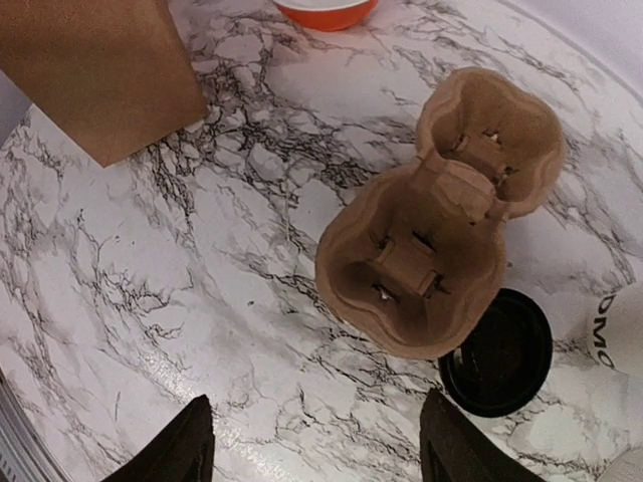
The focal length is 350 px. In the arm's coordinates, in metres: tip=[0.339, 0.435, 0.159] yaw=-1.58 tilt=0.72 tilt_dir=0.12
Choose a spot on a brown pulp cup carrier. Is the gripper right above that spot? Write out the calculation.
Brown pulp cup carrier: pixel (412, 260)
Going straight down, the gripper lands at: (338, 364)
Error right in the image ≈ 0.053 m
Error up in the image ≈ 0.071 m
Image right, in the arm's axes = (cos(yaw), sin(yaw)) = (cos(-1.58), sin(-1.58)) = (-0.009, -1.000)
Image up, in the arm's axes = (-sin(yaw), cos(yaw)) = (1.000, -0.009)
Move = error right · image right + error up · image up = 0.053 · (-0.009, -1.000) + 0.071 · (1.000, -0.009) = (0.071, -0.054) m
Goal = tip + move = (0.339, 0.435) + (0.071, -0.054) = (0.410, 0.381) m
Distance to move = √(0.071² + (-0.054)²) = 0.089 m
Lined up (within 0.02 m)? 0.089 ≥ 0.02, so no
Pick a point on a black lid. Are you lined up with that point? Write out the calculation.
Black lid: pixel (498, 369)
Going straight down, the gripper lands at: (338, 364)
Error right in the image ≈ 0.119 m
Error up in the image ≈ -0.012 m
Image right, in the arm's axes = (cos(yaw), sin(yaw)) = (cos(-1.58), sin(-1.58)) = (-0.009, -1.000)
Image up, in the arm's axes = (-sin(yaw), cos(yaw)) = (1.000, -0.009)
Move = error right · image right + error up · image up = 0.119 · (-0.009, -1.000) + (-0.012) · (1.000, -0.009) = (-0.013, -0.119) m
Goal = tip + move = (0.339, 0.435) + (-0.013, -0.119) = (0.326, 0.316) m
Distance to move = √((-0.013)² + (-0.119)²) = 0.120 m
Lined up (within 0.02 m)? 0.120 ≥ 0.02, so no
